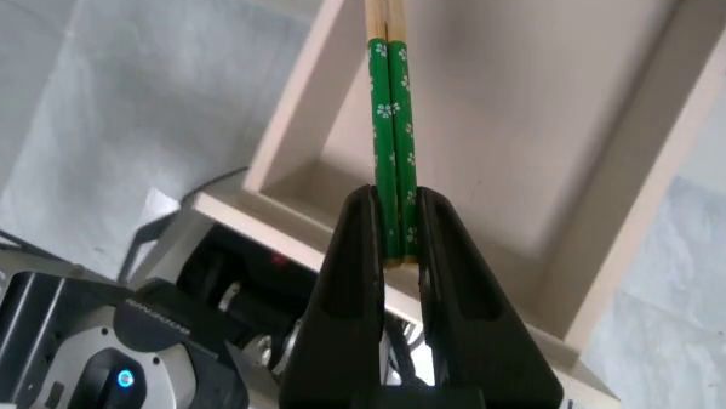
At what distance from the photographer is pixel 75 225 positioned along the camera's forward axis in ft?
3.431

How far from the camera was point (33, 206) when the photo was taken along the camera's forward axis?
107.4cm

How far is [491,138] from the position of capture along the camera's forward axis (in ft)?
1.553

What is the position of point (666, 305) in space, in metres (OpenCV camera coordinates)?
(0.602, 0.200, 0.769)

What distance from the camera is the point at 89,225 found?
1.036 m

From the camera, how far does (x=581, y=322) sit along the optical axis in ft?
1.052

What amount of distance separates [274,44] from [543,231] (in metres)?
0.717

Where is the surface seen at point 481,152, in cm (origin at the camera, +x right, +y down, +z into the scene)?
(14.4, -6.3, 47.7)

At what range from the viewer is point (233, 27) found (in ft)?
3.017

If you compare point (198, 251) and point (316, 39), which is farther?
point (198, 251)

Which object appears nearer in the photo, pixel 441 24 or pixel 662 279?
pixel 441 24

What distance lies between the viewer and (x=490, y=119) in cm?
47.2

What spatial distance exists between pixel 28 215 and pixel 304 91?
3.681 feet

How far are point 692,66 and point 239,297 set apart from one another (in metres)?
0.683

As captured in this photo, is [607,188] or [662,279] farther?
[662,279]

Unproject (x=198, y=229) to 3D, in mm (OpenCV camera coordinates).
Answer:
(-285, 44, 687)

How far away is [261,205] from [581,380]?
29.4 centimetres

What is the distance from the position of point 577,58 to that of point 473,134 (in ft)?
0.459

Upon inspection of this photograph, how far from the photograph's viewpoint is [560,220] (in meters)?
0.462

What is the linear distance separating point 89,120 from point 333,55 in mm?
916

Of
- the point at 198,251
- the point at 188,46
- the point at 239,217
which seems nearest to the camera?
the point at 239,217

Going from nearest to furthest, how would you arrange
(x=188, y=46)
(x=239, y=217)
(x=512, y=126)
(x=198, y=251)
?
(x=239, y=217)
(x=512, y=126)
(x=198, y=251)
(x=188, y=46)

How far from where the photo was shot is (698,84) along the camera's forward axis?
309 millimetres
